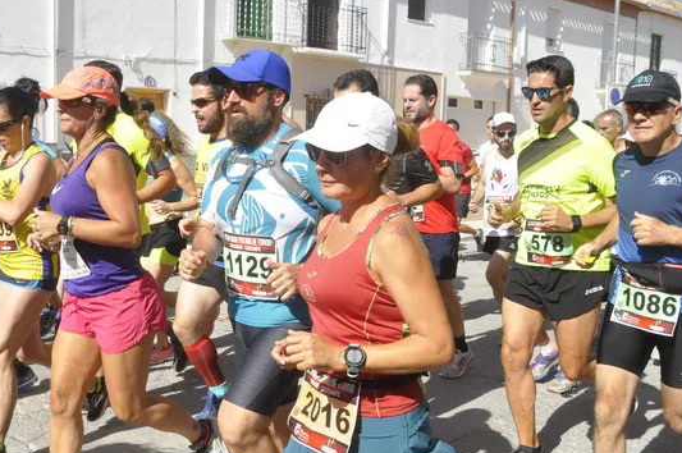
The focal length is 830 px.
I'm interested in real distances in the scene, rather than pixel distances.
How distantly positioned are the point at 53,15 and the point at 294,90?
6486 mm

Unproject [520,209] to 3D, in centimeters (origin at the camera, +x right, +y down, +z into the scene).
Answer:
(106, -10, 499)

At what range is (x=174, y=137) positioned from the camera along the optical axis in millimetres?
6579

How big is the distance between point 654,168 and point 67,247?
2.73 meters

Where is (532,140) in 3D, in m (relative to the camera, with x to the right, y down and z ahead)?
(1.11, -0.50, 4.90)

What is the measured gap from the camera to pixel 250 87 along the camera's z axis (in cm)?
362

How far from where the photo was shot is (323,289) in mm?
2548

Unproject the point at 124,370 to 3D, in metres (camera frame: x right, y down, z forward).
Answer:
(-0.95, 0.63, 3.57)

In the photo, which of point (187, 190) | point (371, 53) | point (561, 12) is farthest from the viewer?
point (561, 12)

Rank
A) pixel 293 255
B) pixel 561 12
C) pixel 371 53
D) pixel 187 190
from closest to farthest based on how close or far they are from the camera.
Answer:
pixel 293 255
pixel 187 190
pixel 371 53
pixel 561 12

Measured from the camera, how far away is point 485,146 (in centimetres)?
1257

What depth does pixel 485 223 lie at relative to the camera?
753cm

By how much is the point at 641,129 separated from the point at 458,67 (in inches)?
837

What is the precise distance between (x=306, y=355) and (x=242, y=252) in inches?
47.0

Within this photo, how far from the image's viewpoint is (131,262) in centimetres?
370

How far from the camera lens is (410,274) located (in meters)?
2.39

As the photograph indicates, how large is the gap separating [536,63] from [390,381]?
275 cm

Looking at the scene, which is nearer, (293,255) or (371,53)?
(293,255)

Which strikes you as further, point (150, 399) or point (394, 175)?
point (150, 399)

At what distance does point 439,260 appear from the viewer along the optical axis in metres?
6.04

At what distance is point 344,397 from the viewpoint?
8.37ft

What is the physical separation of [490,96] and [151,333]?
23.2 meters

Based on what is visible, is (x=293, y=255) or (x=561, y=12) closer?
(x=293, y=255)
